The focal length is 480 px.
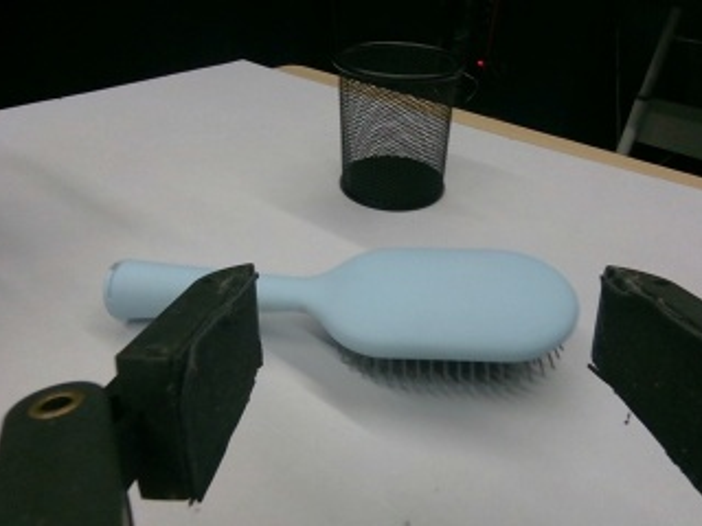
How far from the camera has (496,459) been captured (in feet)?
0.62

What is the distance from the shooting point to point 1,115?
475 millimetres

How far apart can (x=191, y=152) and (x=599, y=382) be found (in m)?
0.36

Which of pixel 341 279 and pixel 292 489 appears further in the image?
pixel 341 279

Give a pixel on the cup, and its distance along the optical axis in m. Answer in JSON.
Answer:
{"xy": [393, 121], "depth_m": 0.306}

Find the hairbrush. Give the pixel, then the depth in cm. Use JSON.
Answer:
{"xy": [448, 301], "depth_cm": 20.3}

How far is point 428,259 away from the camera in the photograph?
8.93 inches

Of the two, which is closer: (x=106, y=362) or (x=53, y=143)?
(x=106, y=362)

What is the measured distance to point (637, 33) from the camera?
1499 millimetres

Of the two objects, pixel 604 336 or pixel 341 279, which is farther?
pixel 341 279

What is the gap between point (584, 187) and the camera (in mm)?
385

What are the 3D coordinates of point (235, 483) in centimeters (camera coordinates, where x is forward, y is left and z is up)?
(18.2, 4.3, -8.3)

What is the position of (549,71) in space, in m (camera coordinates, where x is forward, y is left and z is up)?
(1.618, -0.698, 0.673)

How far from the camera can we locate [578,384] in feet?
0.72

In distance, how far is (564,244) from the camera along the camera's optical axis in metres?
0.31

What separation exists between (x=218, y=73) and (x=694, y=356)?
0.63m

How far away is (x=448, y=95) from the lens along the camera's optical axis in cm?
31.0

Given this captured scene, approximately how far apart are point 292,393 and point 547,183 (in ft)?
0.94

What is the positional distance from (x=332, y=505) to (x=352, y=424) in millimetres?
35
